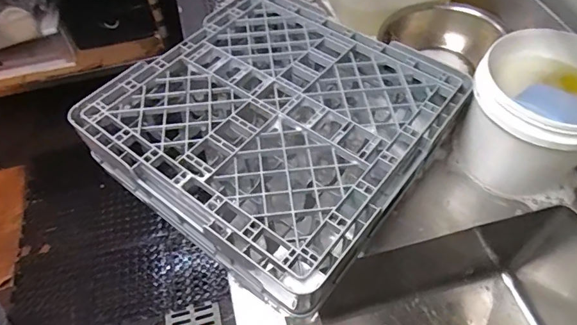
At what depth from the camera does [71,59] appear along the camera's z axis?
1.68 m

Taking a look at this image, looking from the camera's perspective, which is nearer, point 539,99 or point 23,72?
point 539,99

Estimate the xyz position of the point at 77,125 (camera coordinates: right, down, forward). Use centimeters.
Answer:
(-33.9, -5.8, 67.2)

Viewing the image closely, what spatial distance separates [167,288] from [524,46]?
54.10 inches

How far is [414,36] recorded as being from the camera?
36.59 inches

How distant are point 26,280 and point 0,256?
0.447ft

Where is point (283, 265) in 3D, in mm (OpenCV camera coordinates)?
(-6, 129, 526)

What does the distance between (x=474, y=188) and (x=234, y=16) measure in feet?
1.83

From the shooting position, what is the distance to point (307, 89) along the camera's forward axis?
28.32 inches

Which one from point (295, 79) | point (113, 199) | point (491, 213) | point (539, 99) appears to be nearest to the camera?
point (539, 99)

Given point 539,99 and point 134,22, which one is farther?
point 134,22

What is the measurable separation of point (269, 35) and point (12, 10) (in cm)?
104.6

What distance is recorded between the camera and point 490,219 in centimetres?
73.2

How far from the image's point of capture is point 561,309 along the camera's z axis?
0.92 meters

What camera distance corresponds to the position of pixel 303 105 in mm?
702

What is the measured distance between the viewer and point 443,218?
74.8 centimetres

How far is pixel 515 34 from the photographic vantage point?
2.364 feet

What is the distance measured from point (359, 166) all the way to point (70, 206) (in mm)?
1512

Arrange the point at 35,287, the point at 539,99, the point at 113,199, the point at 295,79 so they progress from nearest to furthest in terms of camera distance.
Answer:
the point at 539,99 → the point at 295,79 → the point at 35,287 → the point at 113,199

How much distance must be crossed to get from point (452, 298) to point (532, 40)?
56.5cm

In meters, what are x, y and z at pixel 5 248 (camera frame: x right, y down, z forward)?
(-1.165, 0.353, 1.711)

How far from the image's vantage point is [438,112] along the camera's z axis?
2.211 feet

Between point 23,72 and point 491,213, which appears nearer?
point 491,213
